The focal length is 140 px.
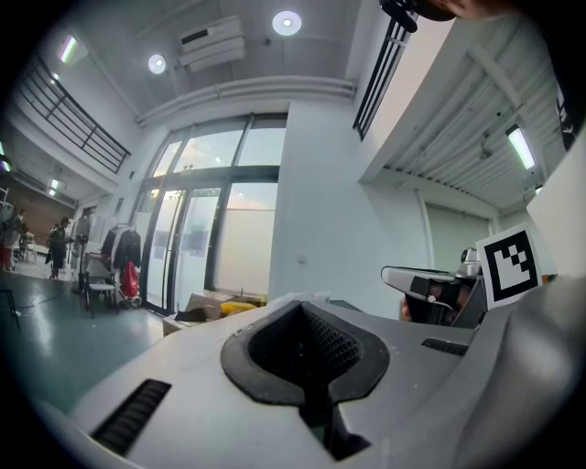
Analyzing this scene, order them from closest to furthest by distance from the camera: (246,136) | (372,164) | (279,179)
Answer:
(372,164) → (279,179) → (246,136)

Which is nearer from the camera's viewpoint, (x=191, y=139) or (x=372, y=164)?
(x=372, y=164)

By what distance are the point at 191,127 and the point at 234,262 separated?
3.881 metres

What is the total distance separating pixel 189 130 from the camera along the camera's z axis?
2683 mm

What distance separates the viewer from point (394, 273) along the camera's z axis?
0.171m

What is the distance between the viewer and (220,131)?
106.89 inches

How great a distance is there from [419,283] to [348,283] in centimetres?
162.9

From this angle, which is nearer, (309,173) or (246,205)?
(309,173)

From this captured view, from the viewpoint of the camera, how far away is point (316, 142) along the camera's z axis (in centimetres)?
209.0

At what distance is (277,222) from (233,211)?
3.025 ft

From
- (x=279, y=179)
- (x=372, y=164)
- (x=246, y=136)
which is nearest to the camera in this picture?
(x=372, y=164)

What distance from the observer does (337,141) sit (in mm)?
2110

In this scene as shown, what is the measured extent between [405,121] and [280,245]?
1.873 metres

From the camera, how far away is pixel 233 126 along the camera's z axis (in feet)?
8.998

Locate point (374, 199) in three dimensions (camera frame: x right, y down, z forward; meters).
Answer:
(1.131, -0.466, 1.854)

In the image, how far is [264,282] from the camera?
1863 millimetres

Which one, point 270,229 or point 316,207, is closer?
point 316,207

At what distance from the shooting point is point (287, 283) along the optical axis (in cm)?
156.6

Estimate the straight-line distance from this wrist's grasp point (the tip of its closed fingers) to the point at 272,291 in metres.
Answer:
1.589

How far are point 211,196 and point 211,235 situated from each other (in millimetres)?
744

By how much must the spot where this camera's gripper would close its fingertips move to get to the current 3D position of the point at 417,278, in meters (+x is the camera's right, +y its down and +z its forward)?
(0.141, 0.006, 0.024)

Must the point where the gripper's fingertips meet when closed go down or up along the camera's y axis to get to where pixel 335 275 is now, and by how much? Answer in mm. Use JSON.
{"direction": "down", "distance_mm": 482}

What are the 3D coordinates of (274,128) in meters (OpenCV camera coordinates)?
(-0.509, -2.322, 2.709)

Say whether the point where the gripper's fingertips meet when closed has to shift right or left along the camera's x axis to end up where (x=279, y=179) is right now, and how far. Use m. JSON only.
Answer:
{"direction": "left", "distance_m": 0.248}

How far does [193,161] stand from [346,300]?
12.598 feet

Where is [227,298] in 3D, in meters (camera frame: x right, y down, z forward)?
(-0.838, 0.817, 1.486)

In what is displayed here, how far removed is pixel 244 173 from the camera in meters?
2.221
